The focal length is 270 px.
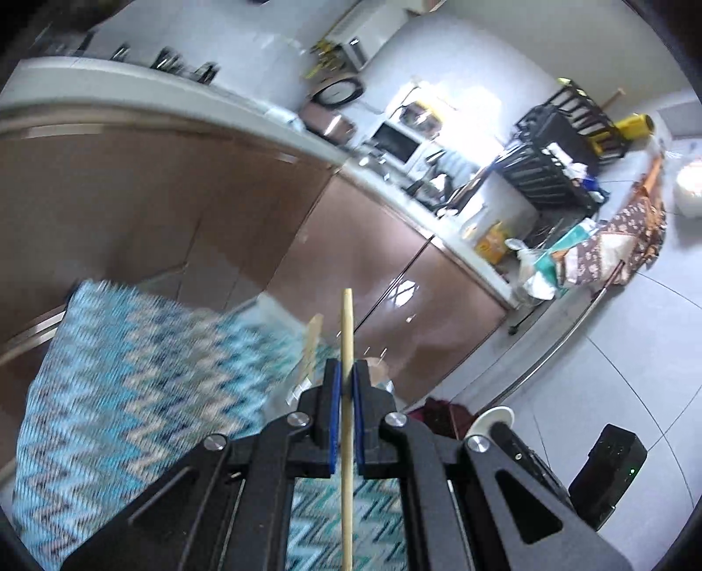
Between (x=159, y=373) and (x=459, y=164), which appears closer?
(x=159, y=373)

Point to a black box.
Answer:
[610,474]

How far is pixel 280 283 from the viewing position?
121.5cm

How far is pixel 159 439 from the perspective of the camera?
238 millimetres

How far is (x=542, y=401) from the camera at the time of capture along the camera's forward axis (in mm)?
650

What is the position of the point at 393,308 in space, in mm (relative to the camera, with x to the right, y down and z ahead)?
(190, 53, 1096)

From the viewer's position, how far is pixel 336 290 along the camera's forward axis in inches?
44.97

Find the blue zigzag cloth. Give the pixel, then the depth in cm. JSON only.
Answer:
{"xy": [131, 387], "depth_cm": 25.8}

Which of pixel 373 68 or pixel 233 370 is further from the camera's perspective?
pixel 373 68

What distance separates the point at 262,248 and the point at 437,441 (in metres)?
0.93

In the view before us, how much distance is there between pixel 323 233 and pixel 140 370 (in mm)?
893

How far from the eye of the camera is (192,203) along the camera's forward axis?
1.481 feet

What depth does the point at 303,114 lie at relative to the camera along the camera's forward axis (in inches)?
46.46

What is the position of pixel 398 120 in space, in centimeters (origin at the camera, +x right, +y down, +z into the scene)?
(29.8, -102.3, 131.0)

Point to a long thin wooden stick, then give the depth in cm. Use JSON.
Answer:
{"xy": [347, 325], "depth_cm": 12.7}

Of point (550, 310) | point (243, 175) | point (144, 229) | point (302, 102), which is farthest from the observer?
point (302, 102)

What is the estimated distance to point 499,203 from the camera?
1.31m

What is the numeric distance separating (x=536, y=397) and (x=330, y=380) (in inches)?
35.94

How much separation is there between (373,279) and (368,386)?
38.96 inches

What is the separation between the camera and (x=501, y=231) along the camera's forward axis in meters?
1.30
